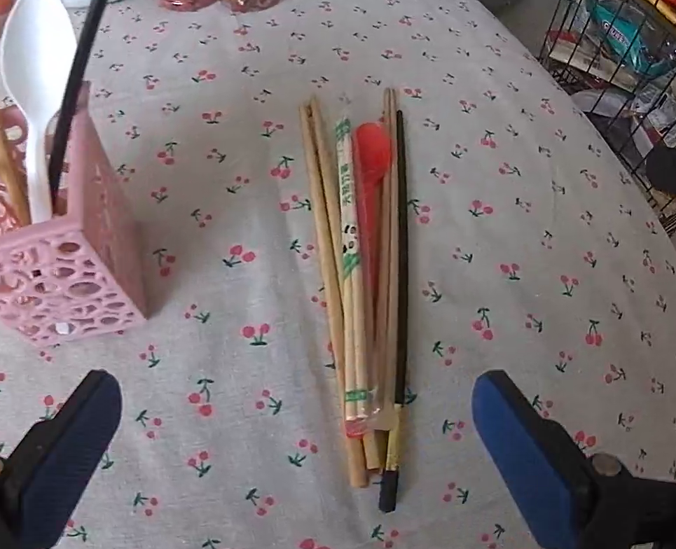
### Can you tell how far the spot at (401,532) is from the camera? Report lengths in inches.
Roughly 6.8 inches.

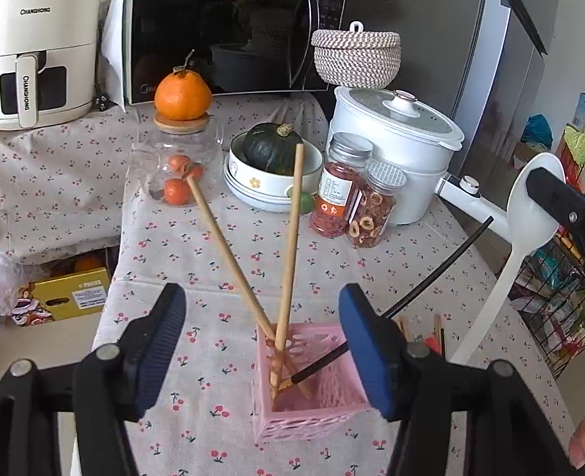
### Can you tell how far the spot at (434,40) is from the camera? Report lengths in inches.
Roughly 22.4 inches.

